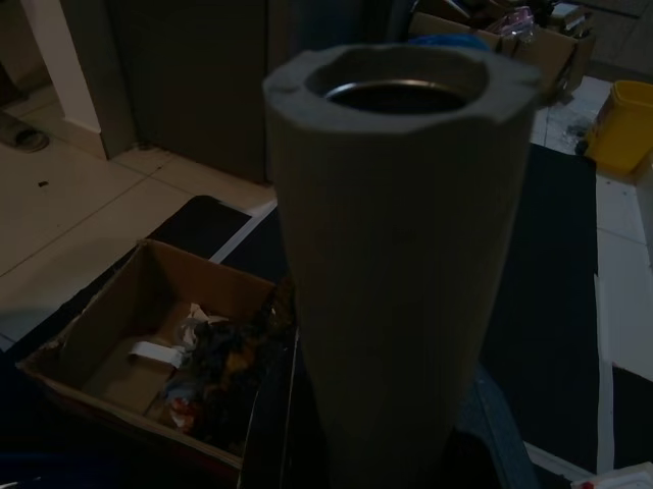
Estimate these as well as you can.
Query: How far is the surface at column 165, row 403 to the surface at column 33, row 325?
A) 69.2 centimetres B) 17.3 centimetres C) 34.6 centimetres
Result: C
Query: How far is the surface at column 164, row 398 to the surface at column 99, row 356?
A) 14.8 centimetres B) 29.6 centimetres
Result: A
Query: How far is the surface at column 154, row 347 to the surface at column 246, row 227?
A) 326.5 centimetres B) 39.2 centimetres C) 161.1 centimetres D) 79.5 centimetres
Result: B
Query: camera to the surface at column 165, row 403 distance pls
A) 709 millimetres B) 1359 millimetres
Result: A
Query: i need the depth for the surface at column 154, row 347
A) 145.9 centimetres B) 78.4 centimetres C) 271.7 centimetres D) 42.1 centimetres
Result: B
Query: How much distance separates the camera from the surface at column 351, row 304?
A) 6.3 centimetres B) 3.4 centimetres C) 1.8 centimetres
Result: A
